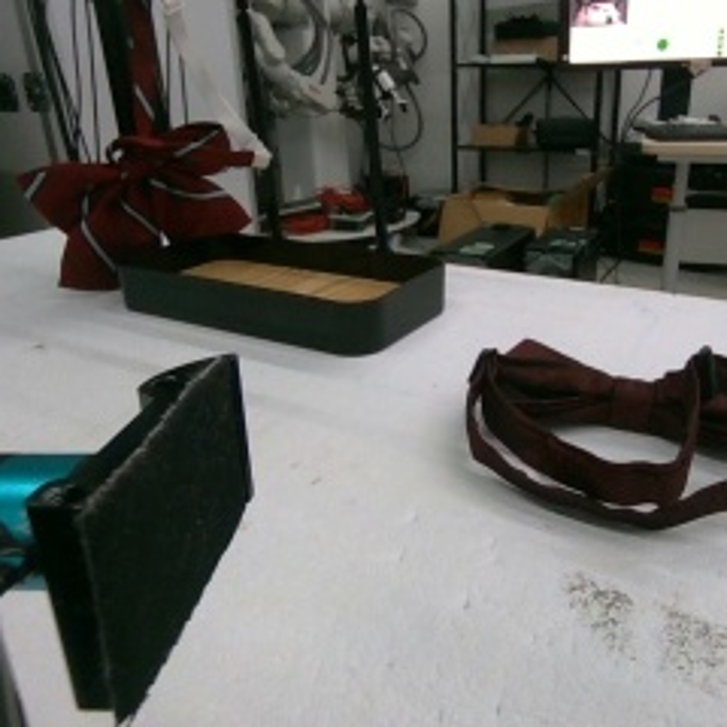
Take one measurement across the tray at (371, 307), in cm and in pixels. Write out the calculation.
True size ≈ 19.9 cm
Edge pixels: (121, 278), (440, 309)
Size in the image = √((440 - 121)² + (309 - 278)²) = 321 px
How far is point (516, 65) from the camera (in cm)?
295.5
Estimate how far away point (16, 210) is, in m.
2.152
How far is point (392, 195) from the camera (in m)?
3.326
